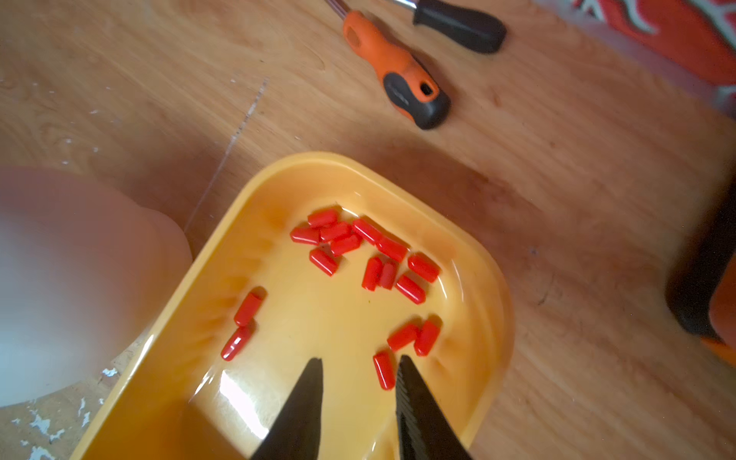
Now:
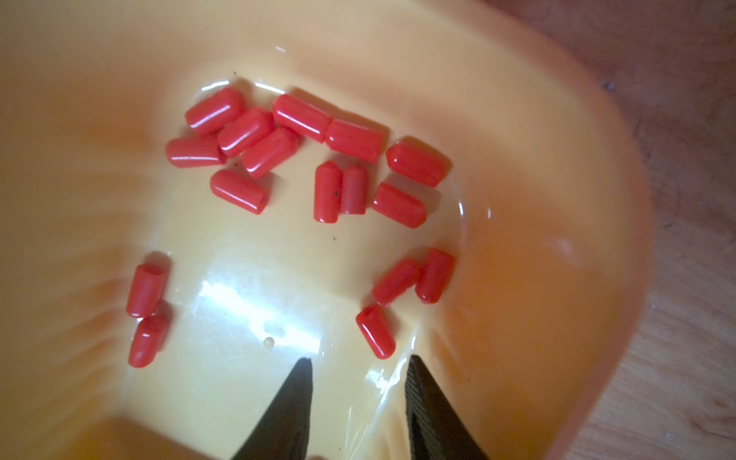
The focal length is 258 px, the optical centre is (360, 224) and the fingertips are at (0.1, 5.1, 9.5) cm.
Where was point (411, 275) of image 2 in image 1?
[412, 334]
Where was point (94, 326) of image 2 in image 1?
[212, 325]
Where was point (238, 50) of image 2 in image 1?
[340, 192]
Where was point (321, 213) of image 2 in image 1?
[366, 284]
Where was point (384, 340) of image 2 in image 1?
[388, 376]
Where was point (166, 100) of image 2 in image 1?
[299, 209]
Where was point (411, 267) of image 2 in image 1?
[413, 329]
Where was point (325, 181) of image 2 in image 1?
[372, 266]
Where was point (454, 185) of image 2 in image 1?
[442, 283]
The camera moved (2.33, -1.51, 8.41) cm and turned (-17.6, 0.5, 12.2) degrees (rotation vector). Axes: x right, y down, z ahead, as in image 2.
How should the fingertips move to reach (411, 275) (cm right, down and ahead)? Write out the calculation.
Same point in image 1: (412, 334)
Lens distortion: small, but non-square pixels can throw off triangulation
Depth ≈ 11.7 cm
Right of the camera = (x - centre x) · depth / focal length = (411 - 360) · 11.7 / 258 = 2.3 cm
Down from the camera = (y - centre y) · depth / focal length = (275 - 224) · 11.7 / 258 = 2.3 cm
From the fingertips = (right, down, depth) - fingertips = (2.3, 2.3, 11.7) - (0.1, 5.1, 9.5) = (2.2, -2.8, 2.2) cm
Would closing now pinch that exact spot? no
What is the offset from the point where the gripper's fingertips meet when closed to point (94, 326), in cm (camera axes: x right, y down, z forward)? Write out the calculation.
Same point in image 1: (212, 325)
Lens distortion: small
Corrected for the turn = (212, 325) rotated by (17.6, -0.5, -12.2) degrees = (236, 268)
Shift in x = 236 - 94 = 142 px
Pixels from centre = 236 - 360 = -124 px
Depth = (focal length · move right - pixels from centre · move ahead) / shift = (258 · 2.33 - (-124) · 8.41) / 142 = (601.14 - (-1042.84)) / 142 = 1643.98 / 142 = 11.6 cm
Right of the camera ≈ -12.0 cm
Down from the camera ≈ 4.3 cm
From the fingertips = (right, down, depth) - fingertips = (-12.0, 4.3, 11.6) - (0.1, 5.1, 9.5) = (-12.1, -0.8, 2.1) cm
Would closing now pinch that exact spot? no
